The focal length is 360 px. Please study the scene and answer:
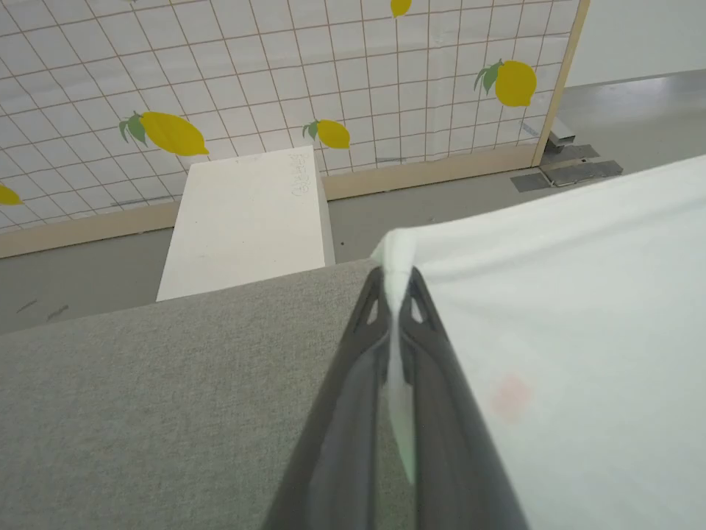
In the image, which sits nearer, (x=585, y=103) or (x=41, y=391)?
(x=41, y=391)

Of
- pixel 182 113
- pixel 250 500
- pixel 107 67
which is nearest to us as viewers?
pixel 250 500

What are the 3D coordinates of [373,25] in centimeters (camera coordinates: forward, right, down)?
(51.1, 3.0, -35.2)

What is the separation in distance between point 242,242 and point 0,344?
0.331 metres

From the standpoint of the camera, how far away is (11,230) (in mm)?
725

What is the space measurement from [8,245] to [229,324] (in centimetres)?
84.3

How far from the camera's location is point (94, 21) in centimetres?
46.8

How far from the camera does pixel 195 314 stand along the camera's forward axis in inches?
8.42

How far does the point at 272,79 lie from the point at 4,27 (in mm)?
341

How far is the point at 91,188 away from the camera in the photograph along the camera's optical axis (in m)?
0.673

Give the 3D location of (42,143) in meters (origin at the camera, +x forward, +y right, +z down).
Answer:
(0.592, -0.500, -0.196)

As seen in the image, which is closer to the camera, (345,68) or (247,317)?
(247,317)

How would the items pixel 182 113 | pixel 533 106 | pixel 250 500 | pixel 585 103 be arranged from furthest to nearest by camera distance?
1. pixel 585 103
2. pixel 533 106
3. pixel 182 113
4. pixel 250 500

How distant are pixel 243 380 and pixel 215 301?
65 millimetres

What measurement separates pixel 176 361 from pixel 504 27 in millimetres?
634

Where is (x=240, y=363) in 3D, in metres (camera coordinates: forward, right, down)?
(0.182, -0.055, 0.048)

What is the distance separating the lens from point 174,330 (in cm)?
20.4

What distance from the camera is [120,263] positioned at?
0.743 metres

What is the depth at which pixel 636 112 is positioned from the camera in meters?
0.850

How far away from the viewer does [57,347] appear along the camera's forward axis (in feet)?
0.682

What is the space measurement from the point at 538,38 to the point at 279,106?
44.1cm

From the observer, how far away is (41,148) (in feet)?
1.961

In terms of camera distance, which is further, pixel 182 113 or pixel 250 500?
pixel 182 113
